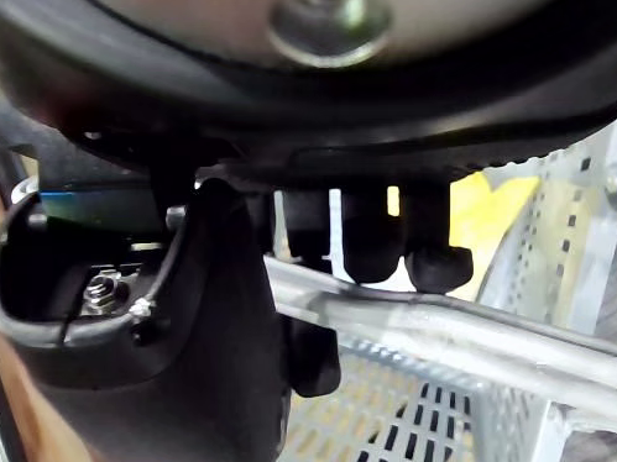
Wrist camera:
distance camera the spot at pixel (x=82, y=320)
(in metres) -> 0.048 m
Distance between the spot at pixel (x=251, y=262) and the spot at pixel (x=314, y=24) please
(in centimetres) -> 4.2 cm
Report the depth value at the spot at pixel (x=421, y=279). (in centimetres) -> 11.7 cm
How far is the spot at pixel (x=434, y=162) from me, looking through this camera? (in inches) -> 2.7 in
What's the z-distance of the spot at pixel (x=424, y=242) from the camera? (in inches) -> 4.7 in
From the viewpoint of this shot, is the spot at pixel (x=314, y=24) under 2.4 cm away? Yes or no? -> no
